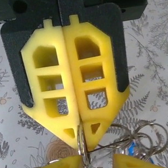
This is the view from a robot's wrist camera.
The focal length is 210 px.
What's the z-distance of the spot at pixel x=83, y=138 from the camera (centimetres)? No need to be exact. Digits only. 10
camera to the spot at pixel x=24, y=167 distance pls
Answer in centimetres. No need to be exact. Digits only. 24
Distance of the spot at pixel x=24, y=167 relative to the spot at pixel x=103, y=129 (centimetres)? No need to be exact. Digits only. 17
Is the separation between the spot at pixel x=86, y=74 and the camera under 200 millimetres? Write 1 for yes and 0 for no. 1
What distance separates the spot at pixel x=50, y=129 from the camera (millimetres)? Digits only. 104
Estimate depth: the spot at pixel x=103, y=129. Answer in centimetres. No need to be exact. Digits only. 10
